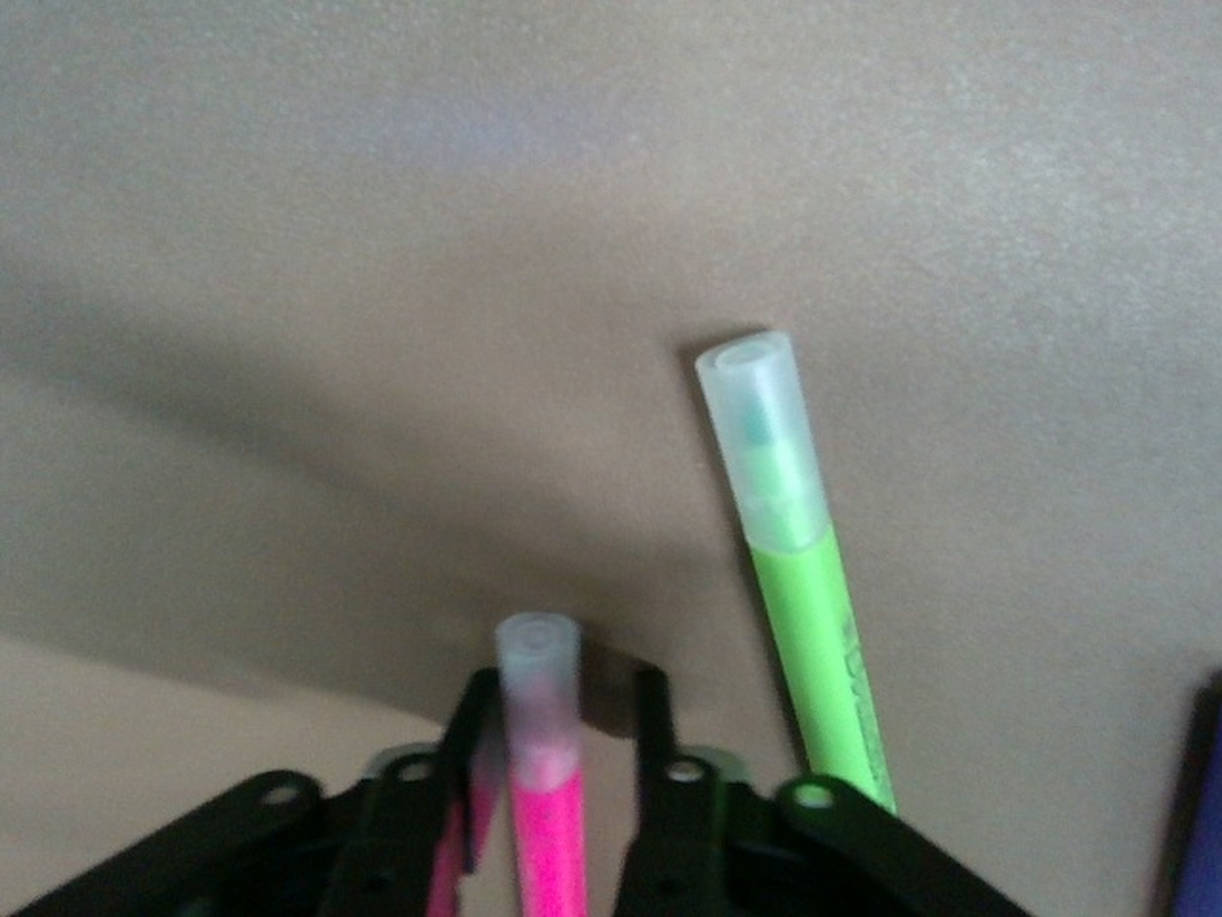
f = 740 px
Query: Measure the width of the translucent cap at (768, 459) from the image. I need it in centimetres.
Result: 1.5 centimetres.
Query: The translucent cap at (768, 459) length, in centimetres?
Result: 3.8 centimetres.
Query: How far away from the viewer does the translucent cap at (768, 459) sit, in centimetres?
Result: 12.3 centimetres.
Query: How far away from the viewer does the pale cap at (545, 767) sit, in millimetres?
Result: 155 millimetres.
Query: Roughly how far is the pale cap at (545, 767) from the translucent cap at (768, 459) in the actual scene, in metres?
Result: 0.082 metres.
